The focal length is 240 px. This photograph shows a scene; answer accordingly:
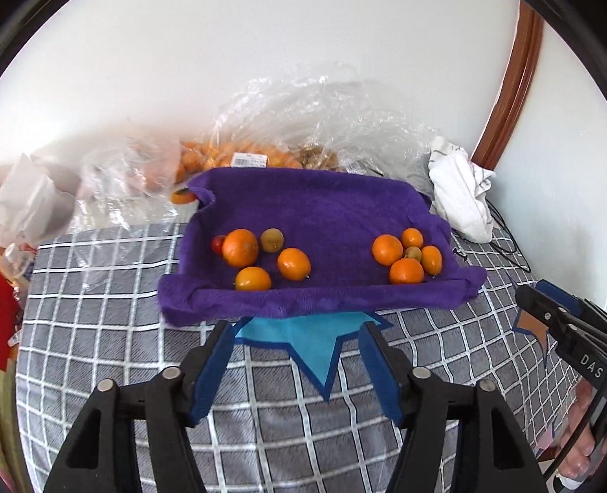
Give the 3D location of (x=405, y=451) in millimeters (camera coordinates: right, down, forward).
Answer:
(27, 51, 41)

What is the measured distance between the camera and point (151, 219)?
0.884ft

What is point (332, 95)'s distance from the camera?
14.94 inches

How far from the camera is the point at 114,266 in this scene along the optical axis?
228 millimetres

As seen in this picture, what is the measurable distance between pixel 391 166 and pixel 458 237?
19.2 centimetres

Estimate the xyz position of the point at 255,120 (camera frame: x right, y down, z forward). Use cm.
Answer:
(-8.0, -21.5, 36.7)

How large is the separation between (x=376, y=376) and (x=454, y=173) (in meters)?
0.430

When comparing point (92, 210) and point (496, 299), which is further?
point (496, 299)

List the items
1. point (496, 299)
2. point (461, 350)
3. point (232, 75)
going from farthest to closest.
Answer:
point (232, 75) > point (496, 299) > point (461, 350)

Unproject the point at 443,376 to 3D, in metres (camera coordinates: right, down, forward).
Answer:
(0.154, 0.137, 0.202)

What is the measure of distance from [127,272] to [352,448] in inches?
11.76

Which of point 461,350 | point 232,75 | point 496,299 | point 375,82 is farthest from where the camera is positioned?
point 375,82

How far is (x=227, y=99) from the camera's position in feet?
1.167

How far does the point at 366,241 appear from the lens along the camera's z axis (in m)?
0.316

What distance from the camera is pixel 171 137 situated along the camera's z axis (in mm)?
352

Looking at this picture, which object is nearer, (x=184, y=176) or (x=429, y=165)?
(x=184, y=176)

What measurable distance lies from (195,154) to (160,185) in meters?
0.113

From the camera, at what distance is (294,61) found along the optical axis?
0.338 meters

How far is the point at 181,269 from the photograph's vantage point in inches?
8.02

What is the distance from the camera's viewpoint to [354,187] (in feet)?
1.220

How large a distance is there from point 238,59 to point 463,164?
45.1cm

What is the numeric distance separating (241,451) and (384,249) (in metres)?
0.259
